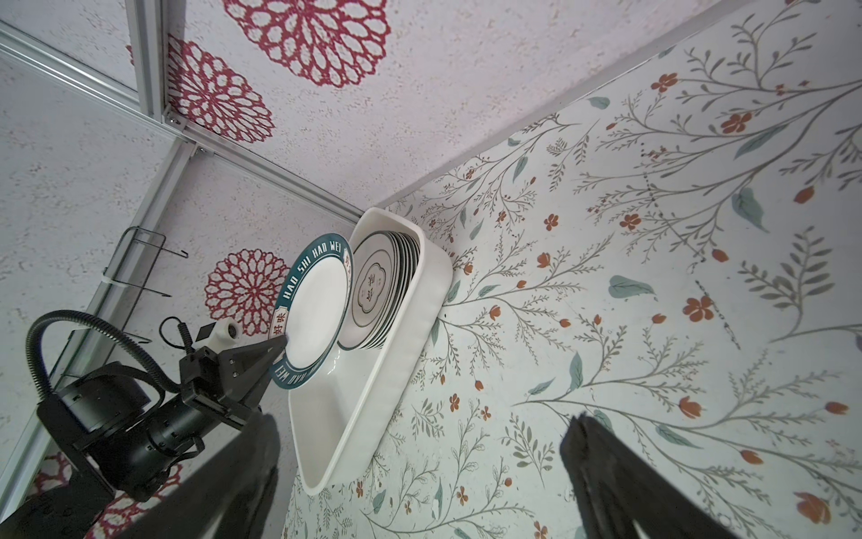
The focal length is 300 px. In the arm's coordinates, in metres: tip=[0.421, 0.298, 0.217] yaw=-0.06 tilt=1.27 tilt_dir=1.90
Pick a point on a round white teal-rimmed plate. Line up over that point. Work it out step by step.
Round white teal-rimmed plate: pixel (310, 311)
Going straight down, the gripper lands at: (654, 461)
Gap right in the picture ≈ -0.295 m
Gap up in the picture ≈ 0.170 m
Picture right, in the arm's axes = (cos(yaw), sin(yaw)) = (cos(-0.06), sin(-0.06)) = (0.998, -0.060)
Picture up, in the arm's axes = (-sin(yaw), cos(yaw)) = (0.060, 0.998)
Move = gap right × picture right + gap up × picture up = -0.295 × (0.998, -0.060) + 0.170 × (0.060, 0.998) = (-0.284, 0.187) m
Target = tip + move = (0.421, 0.298) + (-0.284, 0.187) = (0.137, 0.485) m
Distance to move = √((-0.284)² + 0.187²) = 0.340 m
Lined up before the move (within 0.02 m)? 0.340 ≥ 0.02, so no
